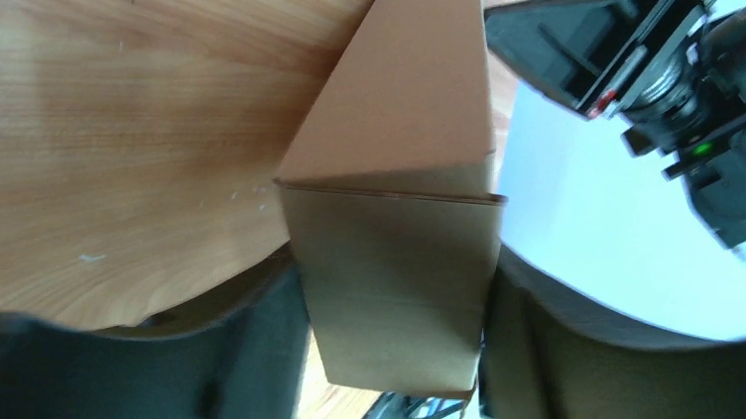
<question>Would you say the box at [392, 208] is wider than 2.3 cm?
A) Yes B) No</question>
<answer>A</answer>
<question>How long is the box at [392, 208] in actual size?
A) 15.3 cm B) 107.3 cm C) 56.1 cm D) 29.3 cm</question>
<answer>A</answer>
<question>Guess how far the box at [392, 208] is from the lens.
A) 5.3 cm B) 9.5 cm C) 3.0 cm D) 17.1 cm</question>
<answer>B</answer>
